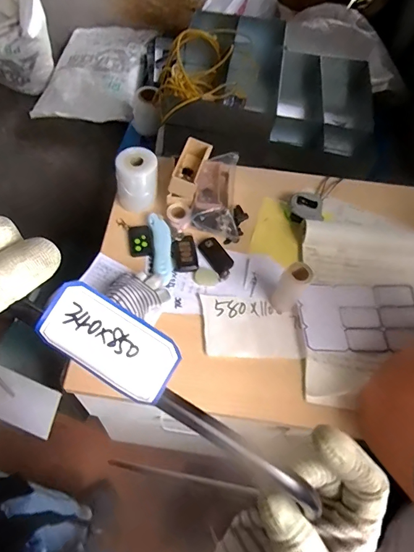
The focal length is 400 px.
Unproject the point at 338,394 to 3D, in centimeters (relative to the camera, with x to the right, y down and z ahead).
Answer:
(18.4, 16.8, 61.5)

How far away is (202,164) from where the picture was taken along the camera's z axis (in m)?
0.742

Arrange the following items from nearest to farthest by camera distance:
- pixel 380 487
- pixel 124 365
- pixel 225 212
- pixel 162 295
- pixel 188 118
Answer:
pixel 124 365 < pixel 380 487 < pixel 162 295 < pixel 225 212 < pixel 188 118

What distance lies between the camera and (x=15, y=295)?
169 mm

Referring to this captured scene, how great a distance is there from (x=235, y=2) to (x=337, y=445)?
193.5 cm

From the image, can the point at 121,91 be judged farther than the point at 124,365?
Yes

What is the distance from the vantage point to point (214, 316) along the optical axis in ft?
2.165

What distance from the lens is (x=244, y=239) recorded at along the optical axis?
74.1 centimetres

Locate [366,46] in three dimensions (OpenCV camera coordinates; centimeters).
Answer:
(69.6, -102.0, 180.4)

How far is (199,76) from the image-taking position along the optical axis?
1349mm

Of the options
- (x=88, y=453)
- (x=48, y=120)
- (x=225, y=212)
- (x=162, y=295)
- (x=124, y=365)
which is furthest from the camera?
(x=48, y=120)

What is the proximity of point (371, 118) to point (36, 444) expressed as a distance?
164.9cm

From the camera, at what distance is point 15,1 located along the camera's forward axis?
4.539ft

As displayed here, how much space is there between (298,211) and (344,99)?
110.3cm

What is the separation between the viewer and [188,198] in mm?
709

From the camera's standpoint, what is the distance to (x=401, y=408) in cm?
58.0

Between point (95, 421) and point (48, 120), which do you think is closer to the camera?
point (95, 421)

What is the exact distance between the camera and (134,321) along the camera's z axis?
0.624 feet

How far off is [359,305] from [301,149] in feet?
2.840

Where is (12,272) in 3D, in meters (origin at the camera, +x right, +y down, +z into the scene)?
(-0.082, -0.001, 0.160)

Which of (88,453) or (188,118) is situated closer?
(88,453)

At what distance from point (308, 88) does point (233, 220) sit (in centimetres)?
117.1

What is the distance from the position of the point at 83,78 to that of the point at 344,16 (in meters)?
1.217
